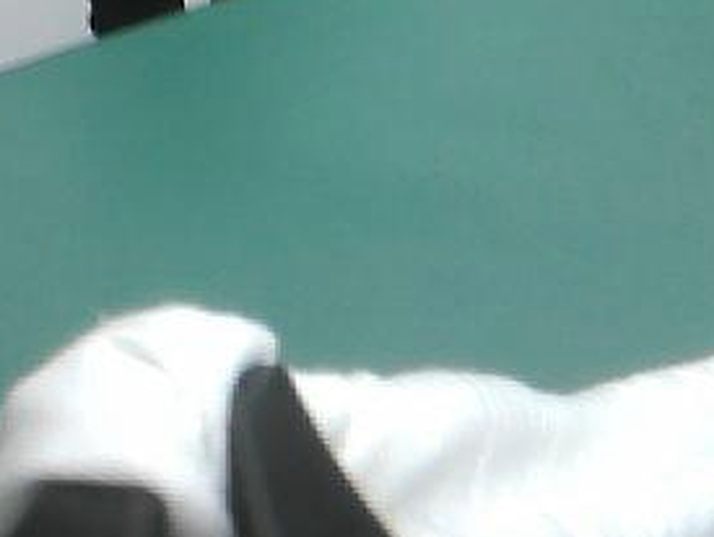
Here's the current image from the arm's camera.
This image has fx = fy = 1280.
From the camera, how far is the surface at 167,496? (in centimeters) Answer: about 9.4 centimetres
depth from camera for the surface at 593,206
(in centimeters) Answer: about 70.7 centimetres
Of the surface at 92,245 and the surface at 549,24, which is a longer way from the camera? Answer: the surface at 549,24
